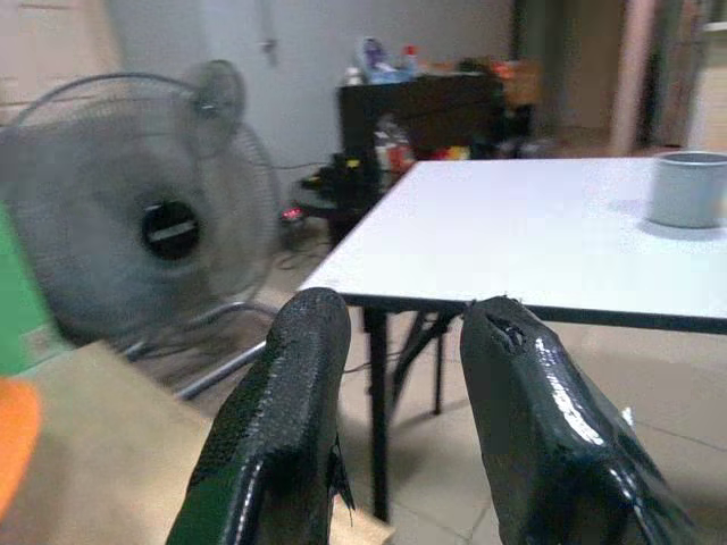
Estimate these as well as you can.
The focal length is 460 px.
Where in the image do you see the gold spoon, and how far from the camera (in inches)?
No gold spoon visible
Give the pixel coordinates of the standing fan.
(159, 228)
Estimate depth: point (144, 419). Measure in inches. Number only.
12.4
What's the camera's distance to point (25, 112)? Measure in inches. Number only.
22.2
